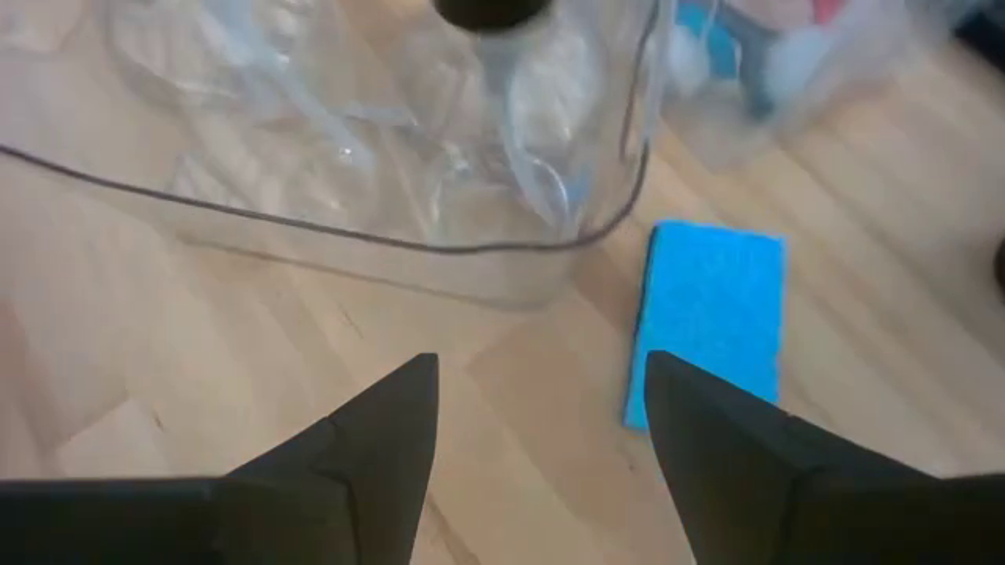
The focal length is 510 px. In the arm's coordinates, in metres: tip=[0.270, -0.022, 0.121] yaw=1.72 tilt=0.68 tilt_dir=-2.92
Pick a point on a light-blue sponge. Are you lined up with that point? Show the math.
Light-blue sponge: pixel (710, 320)
Where the gripper would land, going straight down: (537, 415)
Gap right in the image ≈ 0.082 m
Gap up in the image ≈ 0.043 m
Image right, in the arm's axes = (cos(yaw), sin(yaw)) = (cos(1.72), sin(1.72)) = (-0.149, 0.989)
Image up, in the arm's axes = (-sin(yaw), cos(yaw)) = (-0.989, -0.149)
Move = gap right * image right + gap up * image up = 0.082 * (-0.149, 0.989) + 0.043 * (-0.989, -0.149) = (-0.055, 0.075) m
Target = tip + move = (0.270, -0.022) + (-0.055, 0.075) = (0.215, 0.053) m
Length of the move = sqrt((-0.055)^2 + 0.075^2) = 0.093 m
Lined up (within 0.02 m)? 0.093 >= 0.02, so no
